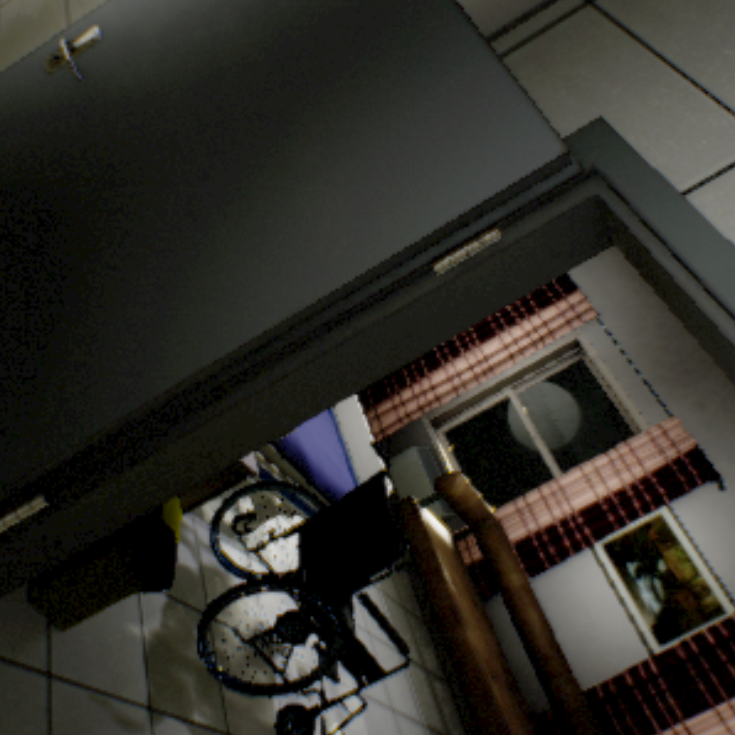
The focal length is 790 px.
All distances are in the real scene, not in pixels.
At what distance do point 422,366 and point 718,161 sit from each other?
6.25 meters

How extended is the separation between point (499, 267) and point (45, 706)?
184 cm

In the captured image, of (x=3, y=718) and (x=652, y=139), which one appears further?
(x=3, y=718)

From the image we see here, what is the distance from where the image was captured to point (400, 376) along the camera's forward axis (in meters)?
8.03

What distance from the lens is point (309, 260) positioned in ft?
6.50

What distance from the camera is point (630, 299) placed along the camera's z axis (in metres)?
7.57

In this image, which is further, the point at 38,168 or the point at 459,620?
the point at 459,620

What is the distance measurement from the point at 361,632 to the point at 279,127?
3910mm

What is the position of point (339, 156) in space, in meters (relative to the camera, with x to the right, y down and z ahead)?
(-0.08, -0.57, 2.04)

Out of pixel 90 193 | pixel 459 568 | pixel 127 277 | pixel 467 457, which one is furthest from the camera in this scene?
pixel 467 457

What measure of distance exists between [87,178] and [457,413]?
5870mm

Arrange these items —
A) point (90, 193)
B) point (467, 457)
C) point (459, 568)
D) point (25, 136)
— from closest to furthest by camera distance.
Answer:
1. point (90, 193)
2. point (25, 136)
3. point (459, 568)
4. point (467, 457)

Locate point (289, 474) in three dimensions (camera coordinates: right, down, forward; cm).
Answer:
(-39, 51, 395)

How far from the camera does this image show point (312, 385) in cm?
206

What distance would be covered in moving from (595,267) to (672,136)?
629 cm

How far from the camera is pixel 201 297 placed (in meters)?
2.06

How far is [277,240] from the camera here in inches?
79.9

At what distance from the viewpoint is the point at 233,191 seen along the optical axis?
6.98 feet

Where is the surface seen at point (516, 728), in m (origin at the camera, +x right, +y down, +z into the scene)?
(0.95, 2.27, 5.28)

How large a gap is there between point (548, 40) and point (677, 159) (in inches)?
25.8

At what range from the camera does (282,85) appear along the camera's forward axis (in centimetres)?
218

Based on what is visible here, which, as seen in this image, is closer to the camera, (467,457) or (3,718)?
(3,718)

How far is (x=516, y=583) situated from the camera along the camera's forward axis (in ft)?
20.6
